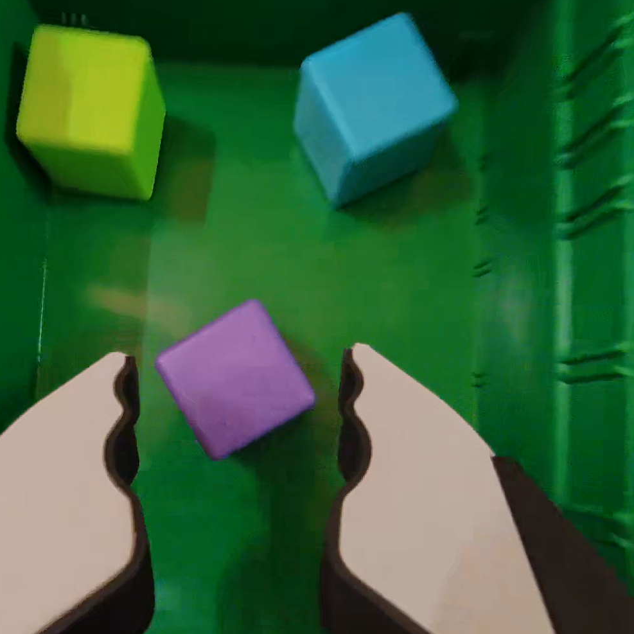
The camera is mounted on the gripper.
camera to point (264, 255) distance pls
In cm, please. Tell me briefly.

Estimated at 22.5 cm.

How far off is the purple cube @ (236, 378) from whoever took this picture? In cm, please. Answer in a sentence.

I'd estimate 16.8 cm.

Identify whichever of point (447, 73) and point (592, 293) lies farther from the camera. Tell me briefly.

Point (447, 73).

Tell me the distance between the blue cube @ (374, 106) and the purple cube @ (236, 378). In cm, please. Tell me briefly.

Roughly 10.6 cm.

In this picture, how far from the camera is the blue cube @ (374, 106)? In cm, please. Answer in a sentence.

It's roughly 19.8 cm from the lens.

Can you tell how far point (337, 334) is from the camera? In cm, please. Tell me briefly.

22.2 cm from the camera.

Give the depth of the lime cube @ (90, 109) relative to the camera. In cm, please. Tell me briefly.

18.3 cm.

